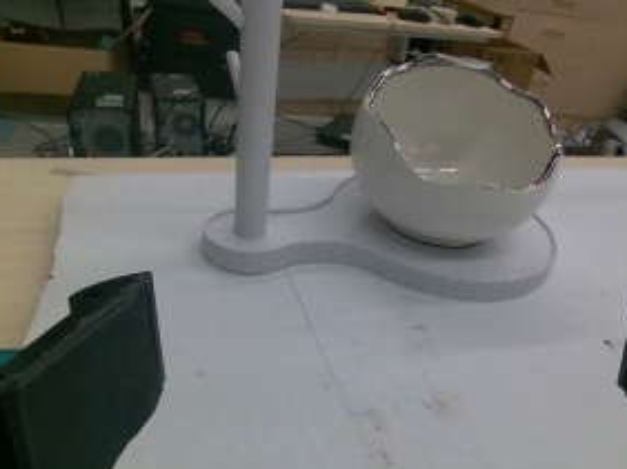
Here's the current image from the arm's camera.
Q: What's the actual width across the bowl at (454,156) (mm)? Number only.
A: 129
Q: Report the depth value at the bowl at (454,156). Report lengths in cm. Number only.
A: 36.6
